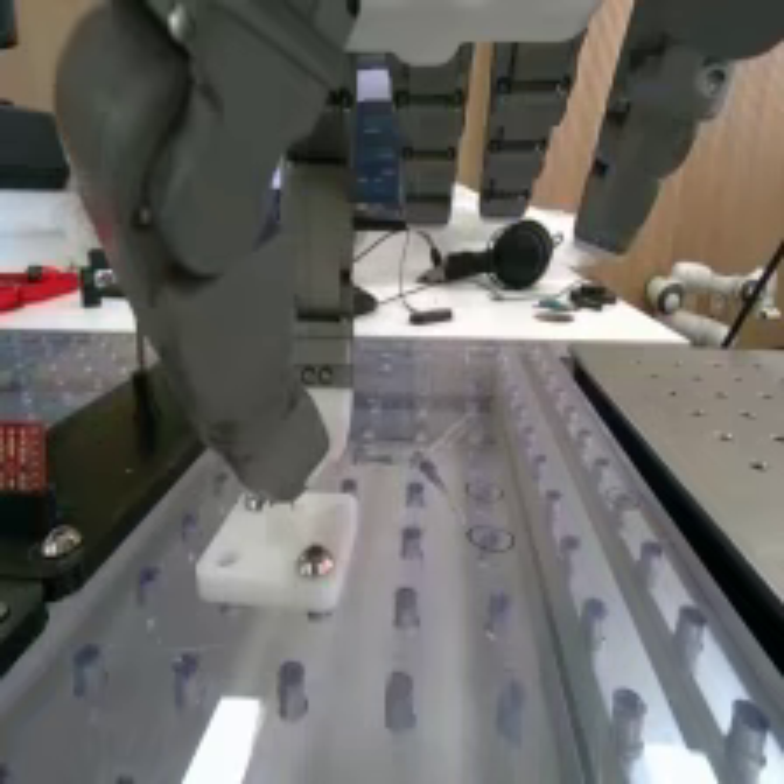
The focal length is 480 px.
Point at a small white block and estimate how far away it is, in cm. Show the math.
Pixel: (250, 561)
Opposite edges: (204, 553), (351, 553)
Apparent span = 351 - 204 = 147 px
Physical span ≈ 4.1 cm
Distance from the camera = focal length × physical span / apparent span = 480 × 4.1 / 147 = 13.4 cm
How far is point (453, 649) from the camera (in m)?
0.12
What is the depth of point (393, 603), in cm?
13.0
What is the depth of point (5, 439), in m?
0.15
